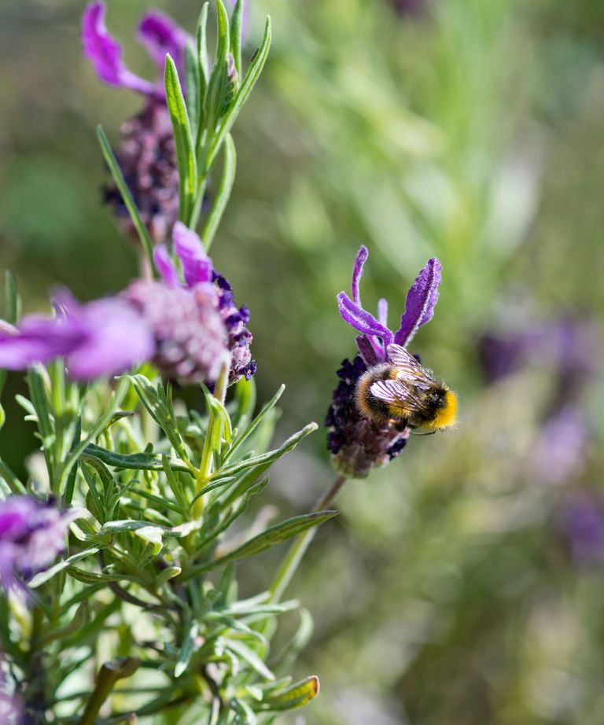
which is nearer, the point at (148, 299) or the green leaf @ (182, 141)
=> The point at (148, 299) is closer to the camera.
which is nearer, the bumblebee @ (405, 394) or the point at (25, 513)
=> The point at (25, 513) is closer to the camera.
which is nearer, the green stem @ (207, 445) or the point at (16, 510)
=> The point at (16, 510) is closer to the camera.
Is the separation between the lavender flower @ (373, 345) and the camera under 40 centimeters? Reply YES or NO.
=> YES
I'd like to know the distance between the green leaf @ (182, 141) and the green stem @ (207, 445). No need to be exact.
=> About 5 centimeters.
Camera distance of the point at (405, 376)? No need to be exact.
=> Maybe 20 centimeters.
